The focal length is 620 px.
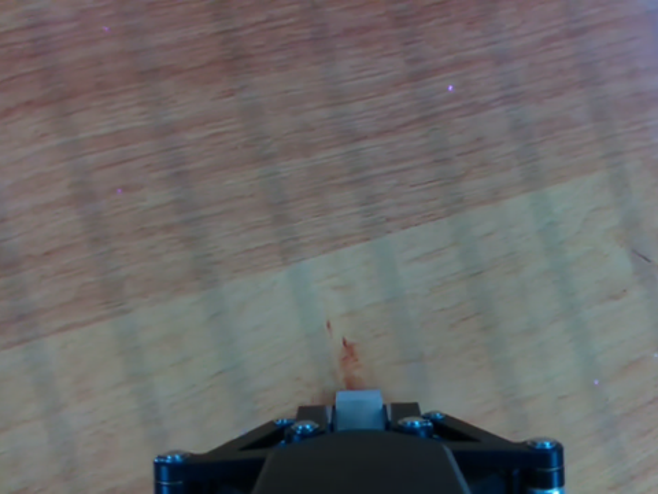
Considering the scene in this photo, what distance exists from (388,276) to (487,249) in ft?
0.161

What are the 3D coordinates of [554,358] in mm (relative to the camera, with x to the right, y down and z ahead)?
(108, 53, 291)

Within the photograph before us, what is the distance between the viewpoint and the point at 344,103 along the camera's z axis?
0.291m

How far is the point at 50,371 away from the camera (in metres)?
0.283

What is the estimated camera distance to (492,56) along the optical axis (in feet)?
0.964

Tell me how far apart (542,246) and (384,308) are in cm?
8.2

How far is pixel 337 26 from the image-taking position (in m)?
0.292

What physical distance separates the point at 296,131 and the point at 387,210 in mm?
56

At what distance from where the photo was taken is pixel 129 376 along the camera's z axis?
0.284 m

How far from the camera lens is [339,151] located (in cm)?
29.0

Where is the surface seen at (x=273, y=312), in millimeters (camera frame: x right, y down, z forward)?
(-26, 30, 287)

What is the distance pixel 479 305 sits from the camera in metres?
0.290

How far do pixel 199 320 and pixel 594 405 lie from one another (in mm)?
191

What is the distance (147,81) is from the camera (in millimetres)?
288

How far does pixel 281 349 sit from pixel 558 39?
198 millimetres

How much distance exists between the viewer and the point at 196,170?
0.288 meters

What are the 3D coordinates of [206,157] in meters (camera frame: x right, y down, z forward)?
(-0.056, -0.041, 0.288)

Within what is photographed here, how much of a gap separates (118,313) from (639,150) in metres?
0.257
